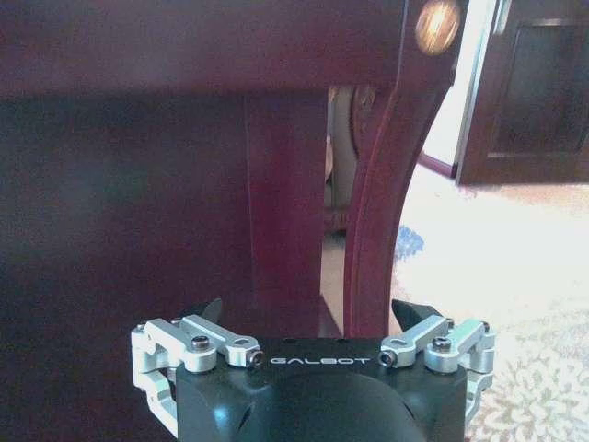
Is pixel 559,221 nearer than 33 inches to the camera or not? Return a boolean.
False

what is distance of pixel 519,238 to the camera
Around 57.2 inches

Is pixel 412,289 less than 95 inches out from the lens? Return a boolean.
True

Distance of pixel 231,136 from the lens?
Around 30.2 inches

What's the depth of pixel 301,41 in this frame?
Around 13.0 inches

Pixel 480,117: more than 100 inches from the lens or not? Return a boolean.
False

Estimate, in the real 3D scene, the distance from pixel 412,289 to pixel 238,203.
Around 25.9 inches

